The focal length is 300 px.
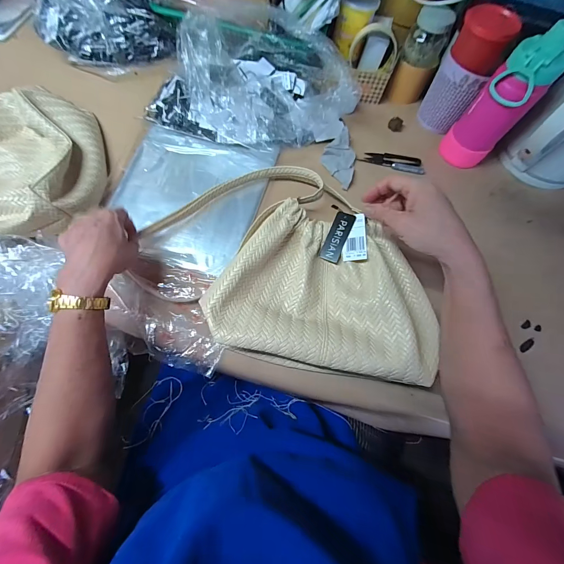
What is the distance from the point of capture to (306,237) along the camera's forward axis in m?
0.428

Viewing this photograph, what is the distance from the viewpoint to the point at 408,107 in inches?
23.18

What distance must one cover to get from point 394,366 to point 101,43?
0.742m

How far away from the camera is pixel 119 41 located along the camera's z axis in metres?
0.513

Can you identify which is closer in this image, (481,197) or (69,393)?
(69,393)

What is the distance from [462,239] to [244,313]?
25.6 cm

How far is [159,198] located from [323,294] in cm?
30.9

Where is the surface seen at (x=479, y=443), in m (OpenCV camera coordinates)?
(0.196, 0.160, 0.315)

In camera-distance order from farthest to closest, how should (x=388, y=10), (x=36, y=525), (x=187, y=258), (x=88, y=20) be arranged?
1. (x=388, y=10)
2. (x=88, y=20)
3. (x=187, y=258)
4. (x=36, y=525)

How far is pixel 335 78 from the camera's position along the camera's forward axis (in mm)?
507

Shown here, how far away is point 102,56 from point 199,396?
25.40 inches

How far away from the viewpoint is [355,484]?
28.5cm

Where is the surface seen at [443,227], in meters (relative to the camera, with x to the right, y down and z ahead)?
(0.163, -0.056, 0.307)

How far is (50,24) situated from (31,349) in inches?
24.33

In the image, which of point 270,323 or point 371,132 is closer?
point 270,323

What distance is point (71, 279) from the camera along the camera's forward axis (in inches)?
11.78

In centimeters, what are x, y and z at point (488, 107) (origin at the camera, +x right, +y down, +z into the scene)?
(31.6, -26.9, 45.7)

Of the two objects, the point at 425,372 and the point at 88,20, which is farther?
the point at 88,20

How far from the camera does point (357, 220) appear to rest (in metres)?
0.427

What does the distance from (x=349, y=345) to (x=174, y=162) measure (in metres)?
0.419

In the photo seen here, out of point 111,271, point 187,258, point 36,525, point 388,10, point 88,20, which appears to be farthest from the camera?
point 388,10

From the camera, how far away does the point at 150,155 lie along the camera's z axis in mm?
494

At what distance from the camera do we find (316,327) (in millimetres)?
379
